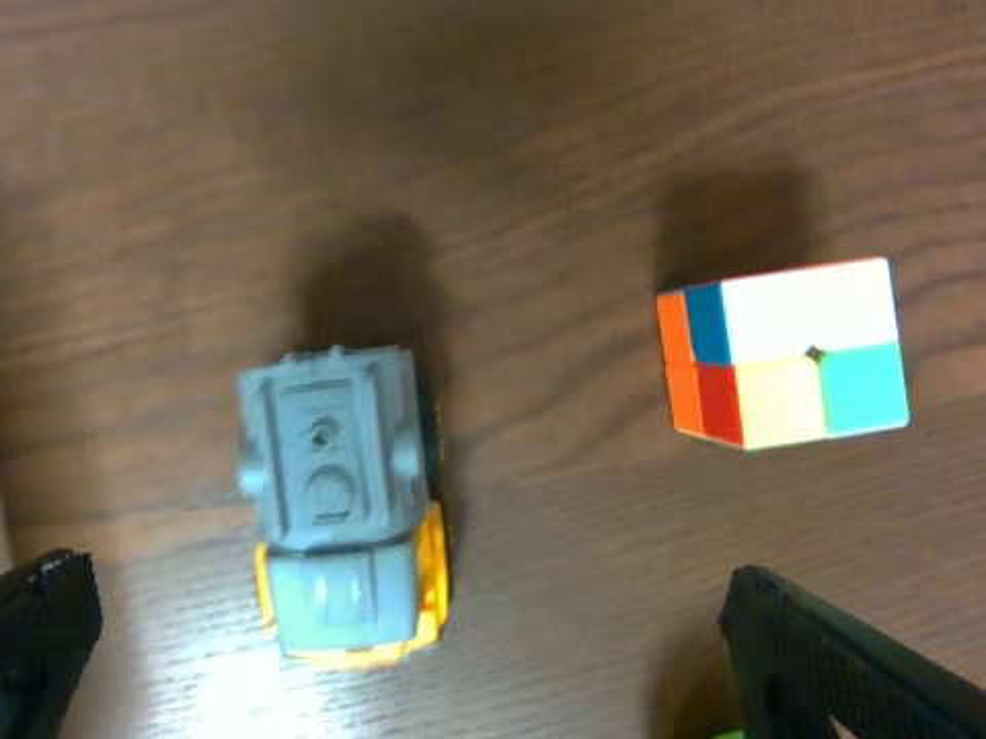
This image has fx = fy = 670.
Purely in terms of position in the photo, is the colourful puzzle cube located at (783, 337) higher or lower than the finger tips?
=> higher
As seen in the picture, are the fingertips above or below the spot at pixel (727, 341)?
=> below
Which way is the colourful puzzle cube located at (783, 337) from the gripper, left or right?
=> right
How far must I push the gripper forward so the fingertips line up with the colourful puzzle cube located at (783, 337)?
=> 10.4 cm
